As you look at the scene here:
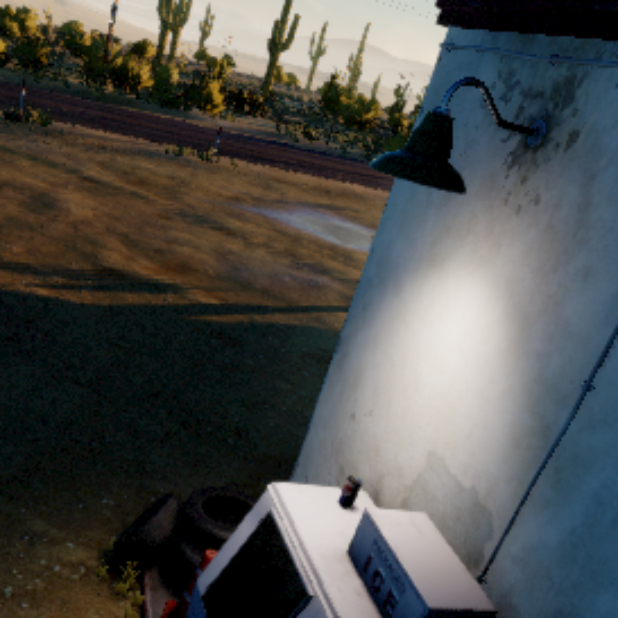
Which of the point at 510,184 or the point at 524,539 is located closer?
the point at 524,539

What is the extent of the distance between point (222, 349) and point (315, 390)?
5.13 feet

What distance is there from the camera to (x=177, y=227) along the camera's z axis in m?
16.9

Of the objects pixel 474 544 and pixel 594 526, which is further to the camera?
pixel 474 544

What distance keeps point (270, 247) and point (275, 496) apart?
13.5m

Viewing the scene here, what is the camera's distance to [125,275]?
501 inches

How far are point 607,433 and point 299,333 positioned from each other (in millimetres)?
9374

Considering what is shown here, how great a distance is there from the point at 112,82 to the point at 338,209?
2038 cm

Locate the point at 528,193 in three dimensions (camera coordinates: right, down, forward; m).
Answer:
(0.98, -0.49, 3.70)

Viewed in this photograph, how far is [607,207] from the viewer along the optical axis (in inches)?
127

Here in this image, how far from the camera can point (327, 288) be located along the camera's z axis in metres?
15.2

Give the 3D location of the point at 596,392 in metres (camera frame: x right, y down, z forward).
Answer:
(1.11, 0.36, 3.04)

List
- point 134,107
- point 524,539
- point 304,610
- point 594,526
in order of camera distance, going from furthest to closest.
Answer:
1. point 134,107
2. point 304,610
3. point 524,539
4. point 594,526

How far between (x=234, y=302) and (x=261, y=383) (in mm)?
3373

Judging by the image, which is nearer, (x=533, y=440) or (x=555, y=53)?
(x=533, y=440)

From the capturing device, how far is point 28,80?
1358 inches

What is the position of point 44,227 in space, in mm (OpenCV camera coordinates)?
(-5167, -1546, 14003)

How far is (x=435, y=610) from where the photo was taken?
118 inches

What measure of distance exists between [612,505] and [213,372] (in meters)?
7.44

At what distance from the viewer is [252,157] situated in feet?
95.8

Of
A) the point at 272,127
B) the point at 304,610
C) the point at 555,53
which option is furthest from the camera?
the point at 272,127

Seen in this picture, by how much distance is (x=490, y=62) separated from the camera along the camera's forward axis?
13.9 feet

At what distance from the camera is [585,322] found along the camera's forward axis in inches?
125
